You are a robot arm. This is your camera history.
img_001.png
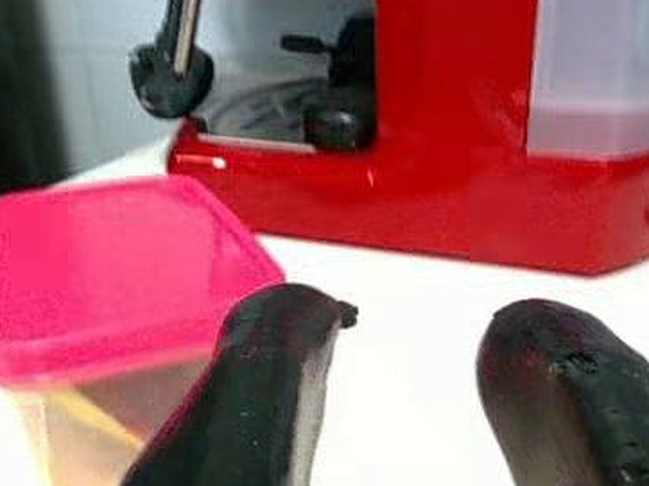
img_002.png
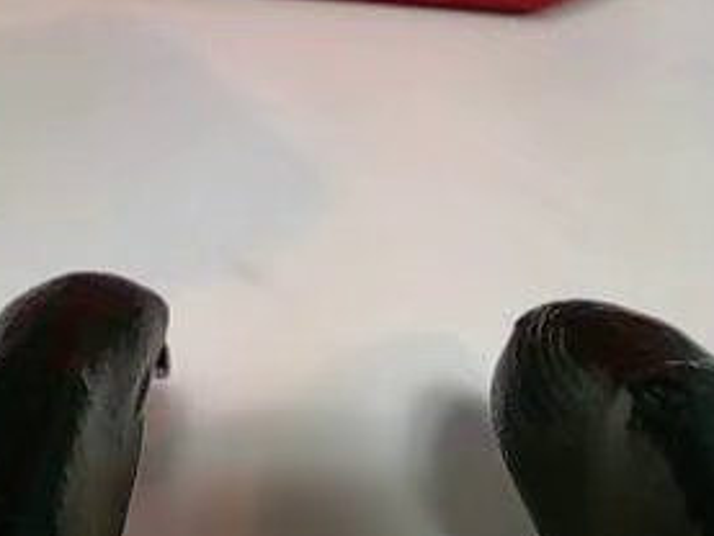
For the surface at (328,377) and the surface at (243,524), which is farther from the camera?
the surface at (328,377)

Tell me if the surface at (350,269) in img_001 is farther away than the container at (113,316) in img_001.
yes

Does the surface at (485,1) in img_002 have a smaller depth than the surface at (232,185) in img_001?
yes

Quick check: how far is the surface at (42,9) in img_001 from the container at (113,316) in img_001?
about 60.8 cm

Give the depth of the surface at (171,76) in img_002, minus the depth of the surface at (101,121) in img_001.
-47.0 cm

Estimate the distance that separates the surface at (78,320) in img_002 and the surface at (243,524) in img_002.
about 4.7 cm

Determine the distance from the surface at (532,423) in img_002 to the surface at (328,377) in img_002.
about 4.9 cm

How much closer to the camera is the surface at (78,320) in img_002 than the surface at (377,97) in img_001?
26.8 cm

